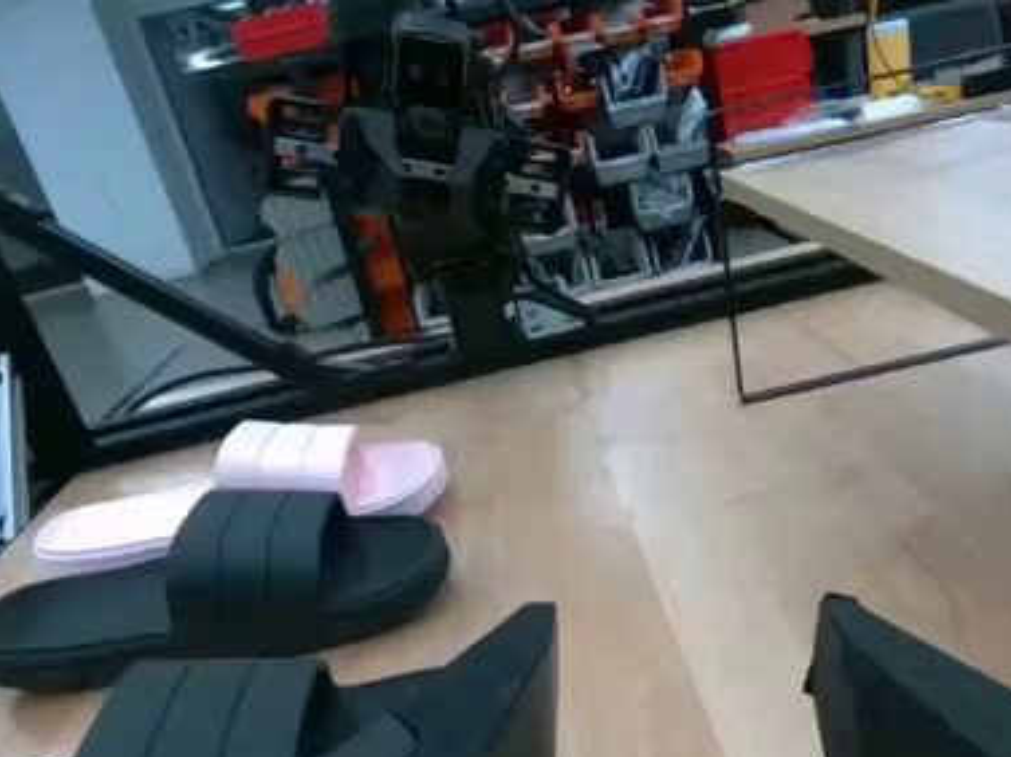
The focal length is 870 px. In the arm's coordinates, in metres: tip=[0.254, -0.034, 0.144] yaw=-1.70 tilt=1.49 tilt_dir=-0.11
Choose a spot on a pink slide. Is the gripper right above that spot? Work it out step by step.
Pink slide: pixel (261, 473)
Spot straight below the gripper: below the picture
Error right in the picture ≈ -0.222 m
Error up in the picture ≈ 0.346 m
Picture right, in the arm's axes = (cos(yaw), sin(yaw)) = (cos(-1.70), sin(-1.70)) = (-0.129, -0.992)
Picture up, in the arm's axes = (-sin(yaw), cos(yaw)) = (0.992, -0.129)
Move = error right * picture right + error up * picture up = -0.222 * (-0.129, -0.992) + 0.346 * (0.992, -0.129) = (0.372, 0.176) m
Target = tip + move = (0.254, -0.034) + (0.372, 0.176) = (0.626, 0.142) m
Distance to move = sqrt(0.372^2 + 0.176^2) = 0.412 m
Lined up (within 0.02 m)? 0.412 >= 0.02, so no
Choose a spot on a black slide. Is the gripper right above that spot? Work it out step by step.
Black slide: pixel (248, 581)
Spot straight below the gripper: below the picture
Error right in the picture ≈ -0.194 m
Error up in the picture ≈ 0.241 m
Picture right, in the arm's axes = (cos(yaw), sin(yaw)) = (cos(-1.70), sin(-1.70)) = (-0.129, -0.992)
Picture up, in the arm's axes = (-sin(yaw), cos(yaw)) = (0.992, -0.129)
Move = error right * picture right + error up * picture up = -0.194 * (-0.129, -0.992) + 0.241 * (0.992, -0.129) = (0.264, 0.161) m
Target = tip + move = (0.254, -0.034) + (0.264, 0.161) = (0.518, 0.127) m
Distance to move = sqrt(0.264^2 + 0.161^2) = 0.309 m
Lined up (within 0.02 m)? 0.309 >= 0.02, so no
